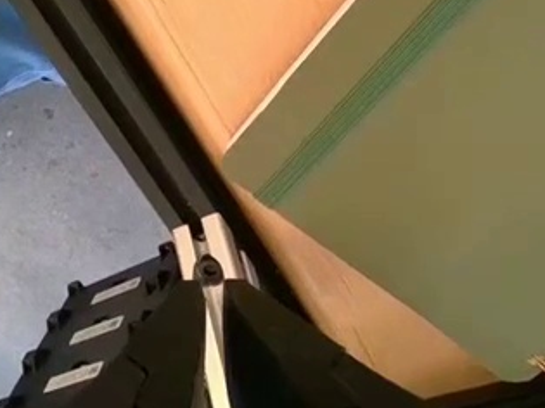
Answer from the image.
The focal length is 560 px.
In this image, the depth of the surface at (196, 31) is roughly seventeen centimetres.
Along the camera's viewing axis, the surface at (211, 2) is sixteen centimetres out.
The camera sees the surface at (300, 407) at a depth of seven centimetres.
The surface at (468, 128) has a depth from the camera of seventeen centimetres.
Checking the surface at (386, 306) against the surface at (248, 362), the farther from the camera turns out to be the surface at (386, 306).
